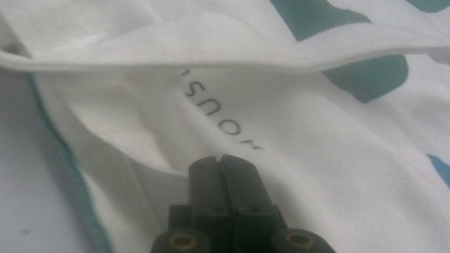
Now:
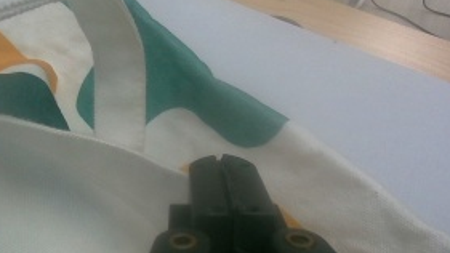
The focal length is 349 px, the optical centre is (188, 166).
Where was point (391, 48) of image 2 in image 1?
out of view
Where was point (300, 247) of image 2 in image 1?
on the gripper
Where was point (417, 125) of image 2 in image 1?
out of view
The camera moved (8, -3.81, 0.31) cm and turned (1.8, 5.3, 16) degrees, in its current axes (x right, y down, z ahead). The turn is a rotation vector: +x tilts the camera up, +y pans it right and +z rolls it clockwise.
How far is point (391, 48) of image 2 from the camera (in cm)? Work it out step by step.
In image 1: out of view, so can't triangulate
Depth ≈ 31.5 cm
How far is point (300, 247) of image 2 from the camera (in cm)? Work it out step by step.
In image 1: it moves with the camera, so can't triangulate
Depth ≈ 6.9 cm
